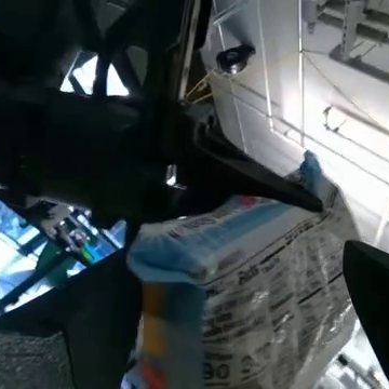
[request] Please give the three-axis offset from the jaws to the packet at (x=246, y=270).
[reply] Left by 1 mm, down by 15 mm and forward by 14 mm.
